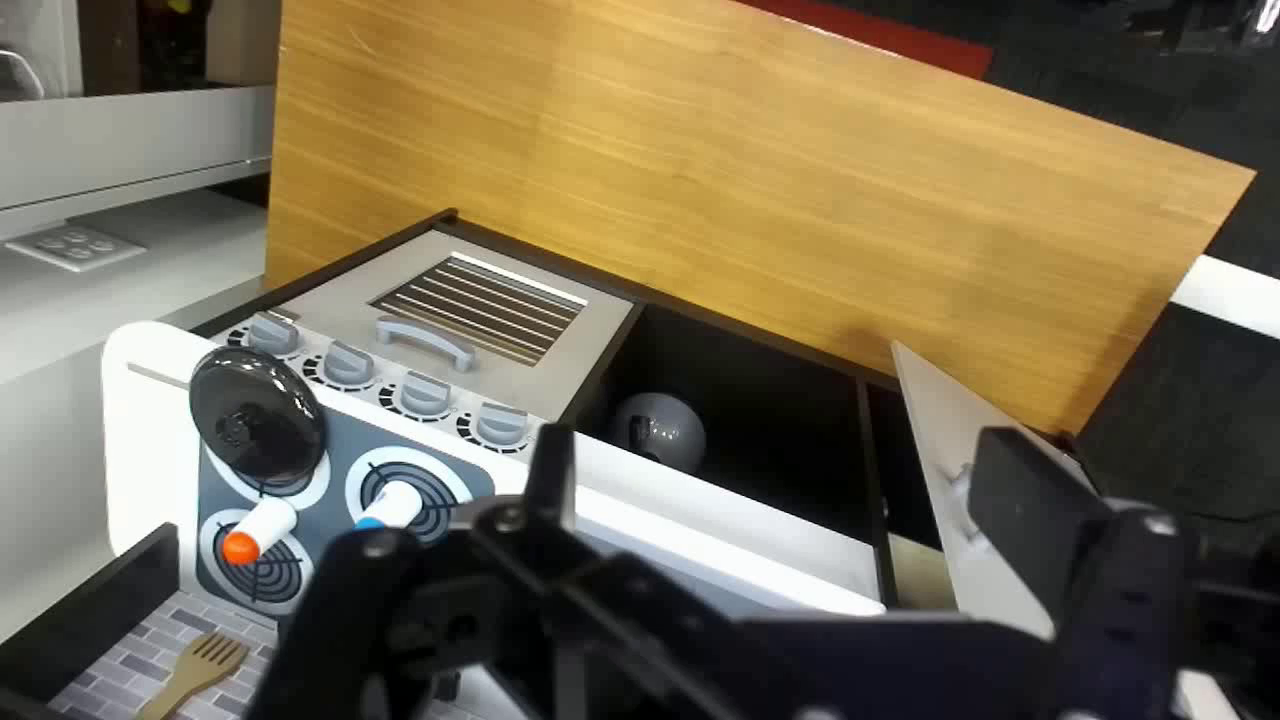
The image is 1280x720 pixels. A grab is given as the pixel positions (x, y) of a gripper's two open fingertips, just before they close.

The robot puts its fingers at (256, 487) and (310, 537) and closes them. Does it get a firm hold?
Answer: No

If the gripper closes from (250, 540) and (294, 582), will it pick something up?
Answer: No

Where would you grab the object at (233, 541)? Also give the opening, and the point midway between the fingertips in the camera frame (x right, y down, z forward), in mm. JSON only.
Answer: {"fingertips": [[240, 506], [284, 551]], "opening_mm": 52, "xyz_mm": [-316, 140, 617]}

